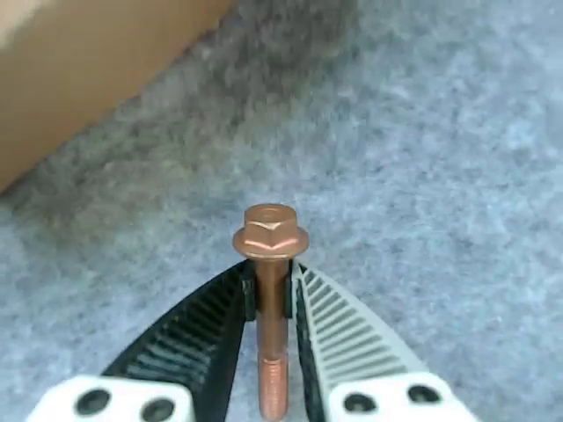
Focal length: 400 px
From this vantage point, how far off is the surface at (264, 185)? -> Depth: 13.0 cm.
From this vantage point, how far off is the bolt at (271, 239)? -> Depth: 10.3 cm.
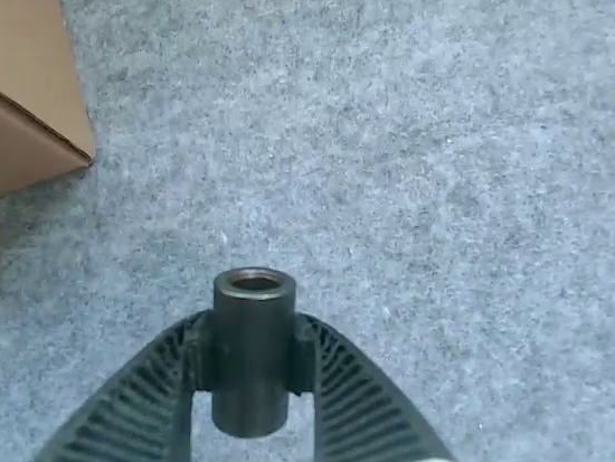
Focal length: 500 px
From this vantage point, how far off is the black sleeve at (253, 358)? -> Depth: 11.5 cm.
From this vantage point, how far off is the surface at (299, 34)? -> Depth: 19.4 cm.
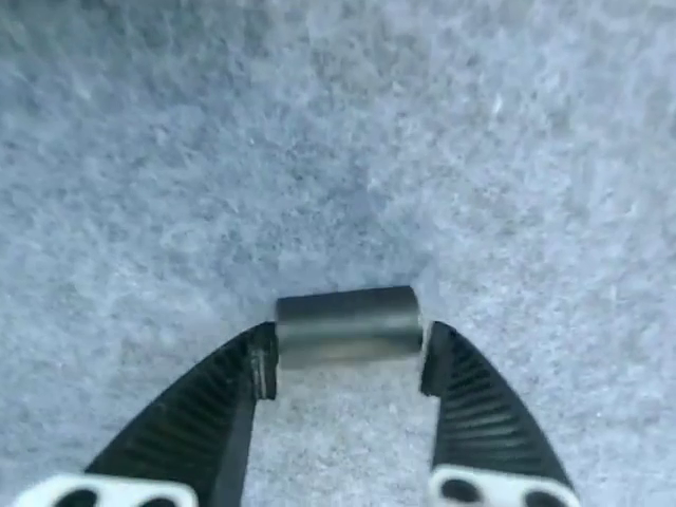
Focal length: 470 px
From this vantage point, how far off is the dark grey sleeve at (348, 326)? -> Depth: 11.4 cm.
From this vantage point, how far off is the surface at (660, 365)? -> Depth: 13.6 cm.
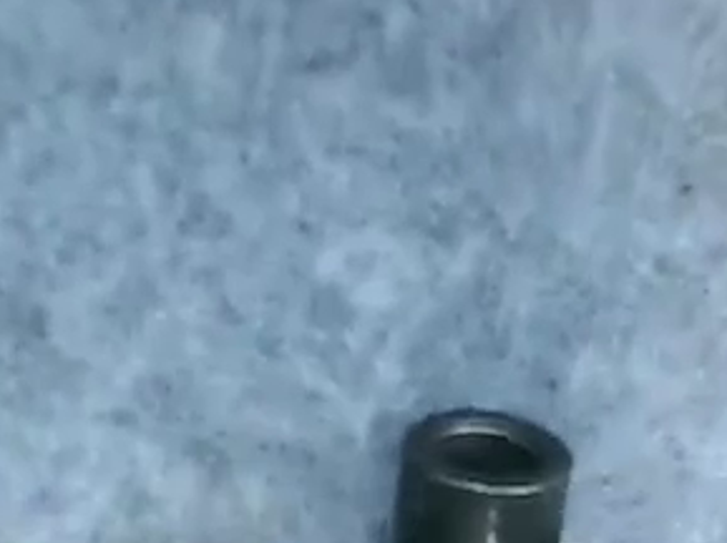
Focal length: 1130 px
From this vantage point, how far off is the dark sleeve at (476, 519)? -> Depth: 11.0 cm.
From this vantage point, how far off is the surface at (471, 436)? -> Depth: 11.9 cm.
